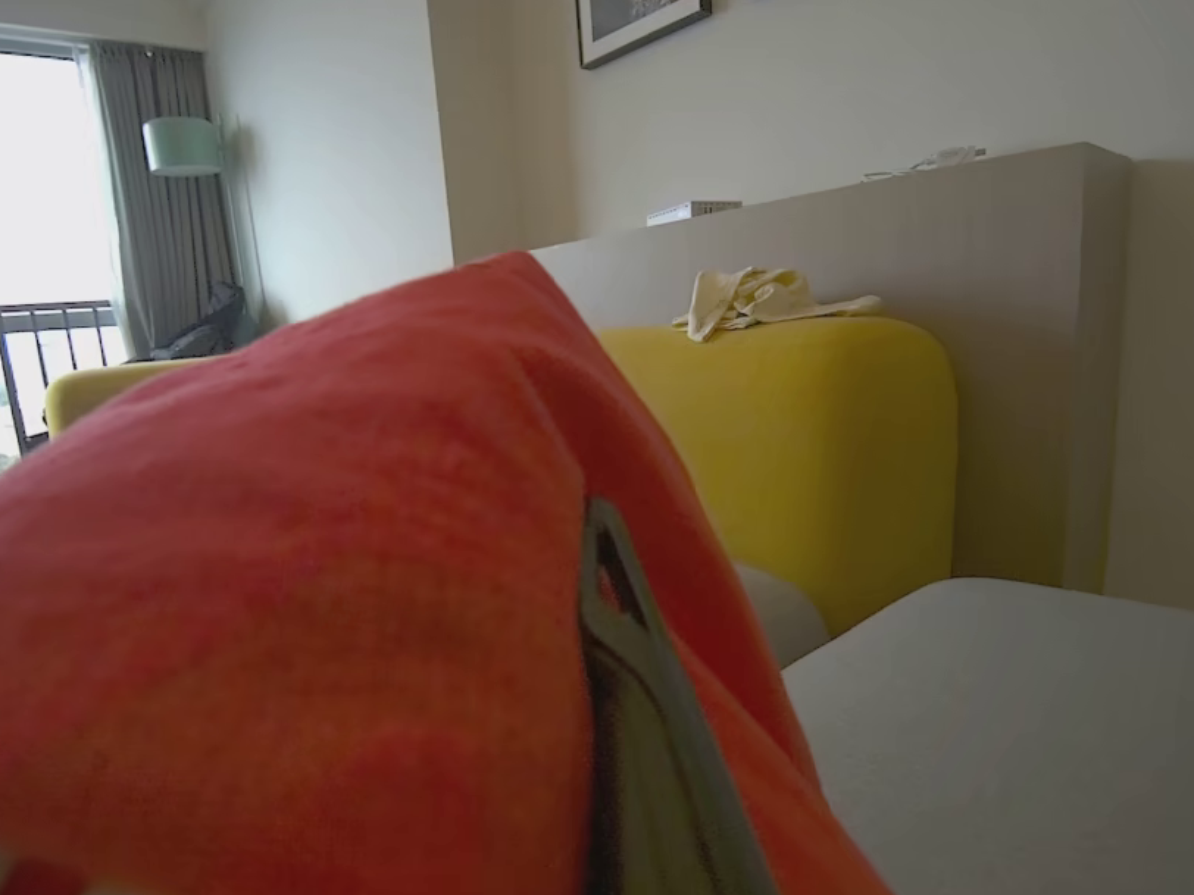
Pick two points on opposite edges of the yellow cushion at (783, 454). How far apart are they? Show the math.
Actual size ≈ 32.5 cm
Edge pixels: (777, 325), (790, 581)
Apparent size = √((790 - 777)² + (581 - 325)²) = 256 px
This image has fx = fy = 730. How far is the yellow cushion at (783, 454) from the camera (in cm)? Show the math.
Distance = focal length · actual size / apparent size = 730 · 32.5 / 256 = 92.7 cm
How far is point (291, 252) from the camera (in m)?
2.700
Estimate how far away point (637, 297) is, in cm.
141.4
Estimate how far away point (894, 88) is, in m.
1.308
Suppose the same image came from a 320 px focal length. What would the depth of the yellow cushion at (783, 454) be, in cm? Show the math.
Distance = focal length · actual size / apparent size = 320 · 32.5 / 256 = 40.6 cm
